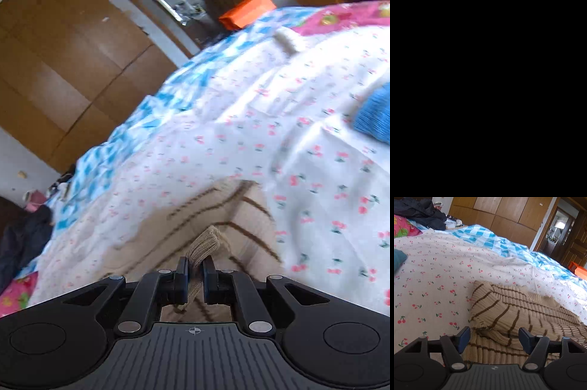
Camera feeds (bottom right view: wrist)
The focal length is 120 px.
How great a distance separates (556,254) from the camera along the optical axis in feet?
11.02

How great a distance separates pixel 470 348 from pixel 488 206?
233.0 centimetres

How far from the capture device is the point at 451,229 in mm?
728

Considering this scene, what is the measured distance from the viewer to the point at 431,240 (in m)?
0.47

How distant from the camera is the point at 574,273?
43.36 inches

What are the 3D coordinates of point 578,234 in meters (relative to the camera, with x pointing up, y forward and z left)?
(1.489, 2.252, -2.147)

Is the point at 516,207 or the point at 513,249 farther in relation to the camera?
the point at 516,207

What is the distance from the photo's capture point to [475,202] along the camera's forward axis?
5.894 feet

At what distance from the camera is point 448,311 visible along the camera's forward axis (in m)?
0.22

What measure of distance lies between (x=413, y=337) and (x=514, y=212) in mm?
2357

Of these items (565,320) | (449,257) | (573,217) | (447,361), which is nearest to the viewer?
(447,361)

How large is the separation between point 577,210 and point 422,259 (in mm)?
3984

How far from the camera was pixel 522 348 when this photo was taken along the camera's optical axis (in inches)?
7.58

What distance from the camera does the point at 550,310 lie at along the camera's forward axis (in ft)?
1.05

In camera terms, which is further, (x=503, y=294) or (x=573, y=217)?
(x=573, y=217)

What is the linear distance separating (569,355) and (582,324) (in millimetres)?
381

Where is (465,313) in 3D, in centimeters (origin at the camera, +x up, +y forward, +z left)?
(-3.8, 23.5, 4.8)

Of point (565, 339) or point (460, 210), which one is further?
point (460, 210)

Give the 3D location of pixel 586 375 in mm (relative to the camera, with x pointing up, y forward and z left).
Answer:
(-41, 38, -49)

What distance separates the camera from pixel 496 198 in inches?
68.22

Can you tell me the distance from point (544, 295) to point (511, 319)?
255 millimetres

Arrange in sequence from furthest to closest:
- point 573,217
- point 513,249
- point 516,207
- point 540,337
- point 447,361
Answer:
point 573,217, point 516,207, point 513,249, point 540,337, point 447,361

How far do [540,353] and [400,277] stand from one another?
322 millimetres
